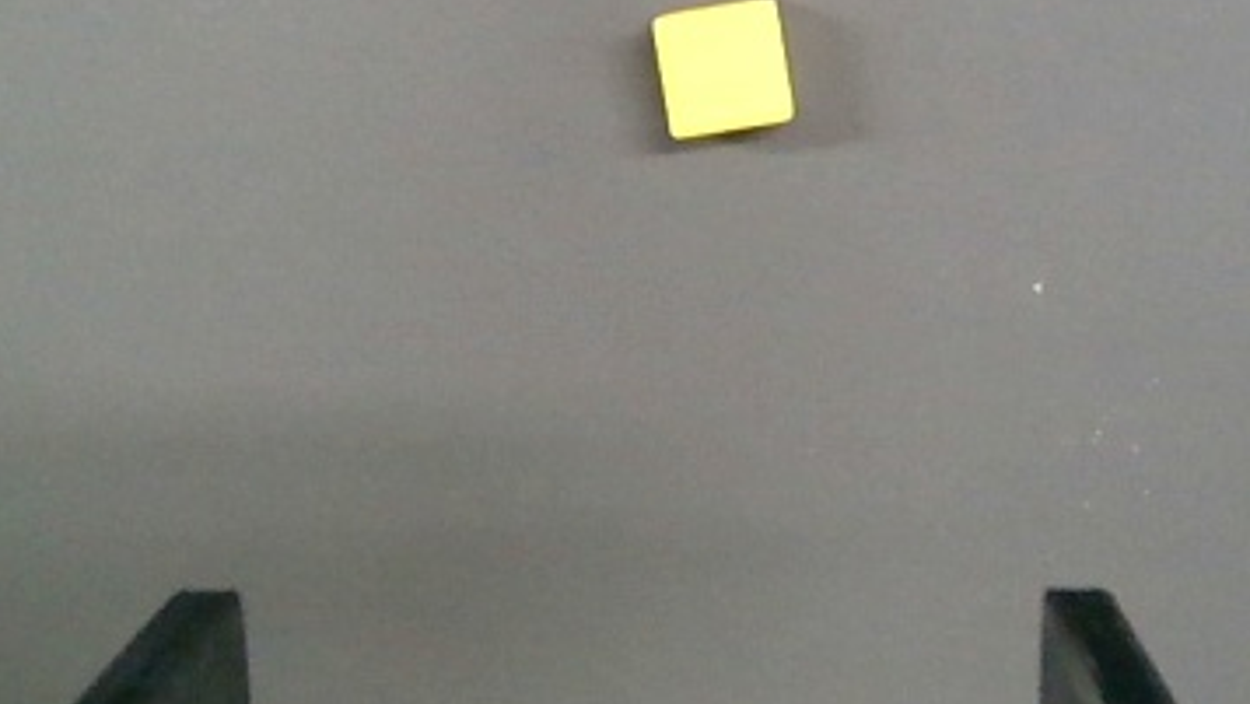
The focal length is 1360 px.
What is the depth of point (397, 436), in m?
0.62
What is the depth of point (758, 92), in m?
0.55
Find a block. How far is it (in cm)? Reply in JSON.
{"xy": [723, 57], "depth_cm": 54.4}
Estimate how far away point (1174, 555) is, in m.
0.61
